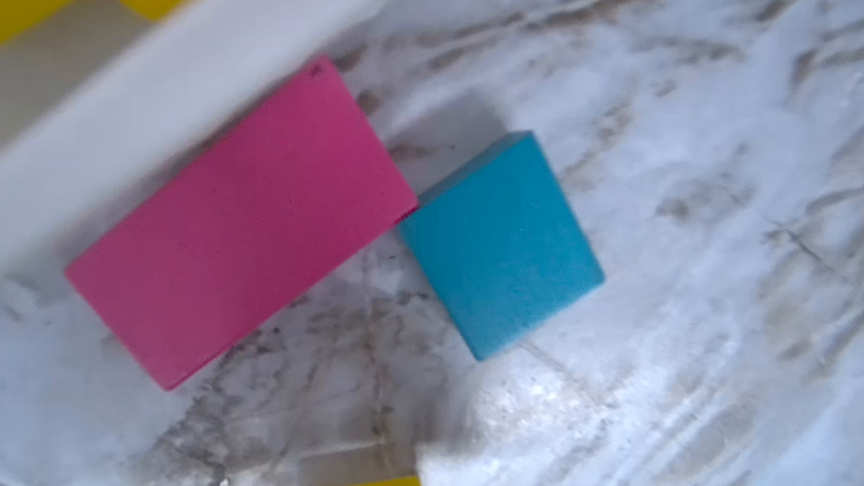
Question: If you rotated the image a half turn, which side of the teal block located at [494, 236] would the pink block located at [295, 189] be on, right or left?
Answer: right

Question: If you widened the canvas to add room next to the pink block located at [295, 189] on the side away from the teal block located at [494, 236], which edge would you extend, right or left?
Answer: left

